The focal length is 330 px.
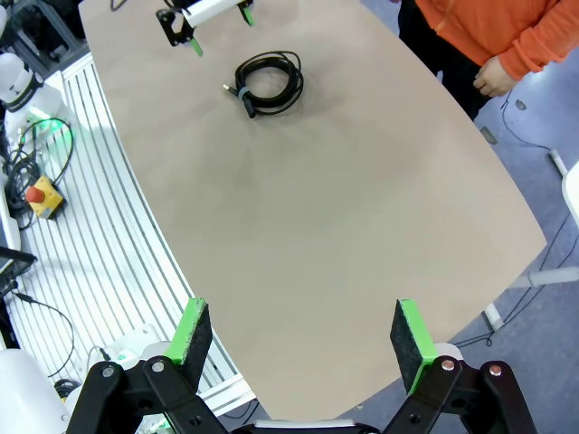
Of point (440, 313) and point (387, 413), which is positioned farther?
point (387, 413)

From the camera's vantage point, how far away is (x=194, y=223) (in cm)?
51.8

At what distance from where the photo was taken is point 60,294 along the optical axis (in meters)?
0.636

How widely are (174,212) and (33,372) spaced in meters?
0.338

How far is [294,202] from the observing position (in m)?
0.524

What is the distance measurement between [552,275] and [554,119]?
145.6 cm

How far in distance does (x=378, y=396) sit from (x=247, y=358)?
43.34 inches

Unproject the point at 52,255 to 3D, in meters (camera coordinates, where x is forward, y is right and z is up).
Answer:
(0.656, -0.591, -0.079)

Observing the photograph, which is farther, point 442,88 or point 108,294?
point 108,294

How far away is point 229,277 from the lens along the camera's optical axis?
50.0cm

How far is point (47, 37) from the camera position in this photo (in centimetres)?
146.2

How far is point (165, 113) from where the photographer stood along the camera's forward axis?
0.564 m

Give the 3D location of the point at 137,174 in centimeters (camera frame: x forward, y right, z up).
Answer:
(53.8, -27.4, 8.8)

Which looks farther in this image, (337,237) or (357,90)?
(357,90)

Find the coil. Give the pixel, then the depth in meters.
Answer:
(269, 81), 0.573 meters

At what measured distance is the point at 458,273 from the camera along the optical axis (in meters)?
0.496

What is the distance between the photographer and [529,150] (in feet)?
4.977

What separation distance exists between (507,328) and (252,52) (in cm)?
159.4
